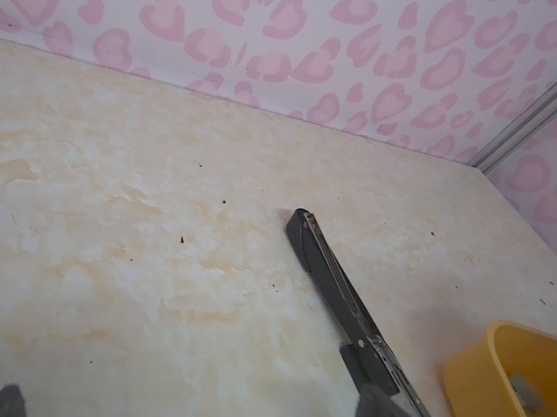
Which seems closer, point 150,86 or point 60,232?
point 60,232

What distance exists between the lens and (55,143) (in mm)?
320

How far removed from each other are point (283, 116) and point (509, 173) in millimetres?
523

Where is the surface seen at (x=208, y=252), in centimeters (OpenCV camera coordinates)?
(-7.1, 4.1, 33.8)

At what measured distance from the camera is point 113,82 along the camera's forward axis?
1.432ft

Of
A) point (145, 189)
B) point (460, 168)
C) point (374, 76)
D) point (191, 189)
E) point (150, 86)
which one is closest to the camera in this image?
point (145, 189)

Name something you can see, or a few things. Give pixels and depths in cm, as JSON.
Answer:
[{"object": "black stapler", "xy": [332, 279], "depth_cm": 36.6}]

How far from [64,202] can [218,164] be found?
0.20 meters

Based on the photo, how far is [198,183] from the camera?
15.50 inches

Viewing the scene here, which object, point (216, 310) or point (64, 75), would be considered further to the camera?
point (64, 75)

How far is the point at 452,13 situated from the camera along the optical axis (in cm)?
62.1

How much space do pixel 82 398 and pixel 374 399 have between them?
7.85 inches

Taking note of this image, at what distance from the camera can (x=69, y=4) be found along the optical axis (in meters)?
0.41

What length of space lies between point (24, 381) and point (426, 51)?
70.1 centimetres

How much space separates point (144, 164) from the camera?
36.8 cm

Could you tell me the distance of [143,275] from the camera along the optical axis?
28.3 centimetres

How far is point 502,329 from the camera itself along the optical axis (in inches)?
15.04

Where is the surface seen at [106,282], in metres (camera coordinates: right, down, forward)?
(-0.141, 0.058, 0.261)
